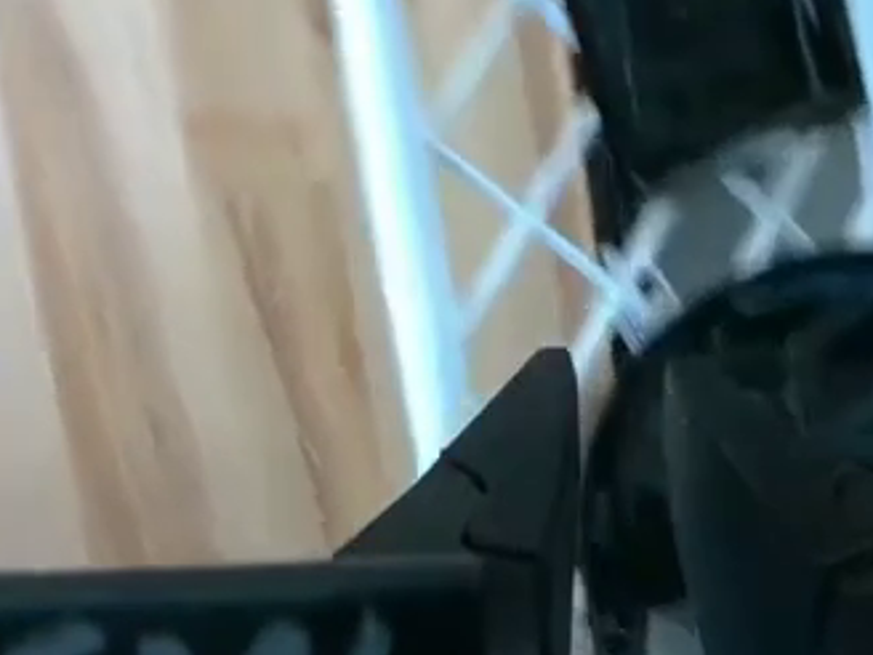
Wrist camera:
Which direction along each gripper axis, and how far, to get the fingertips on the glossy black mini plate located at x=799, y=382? 0.035 meters right / 0.023 meters down / 0.045 meters forward
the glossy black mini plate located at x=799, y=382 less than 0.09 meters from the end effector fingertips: yes
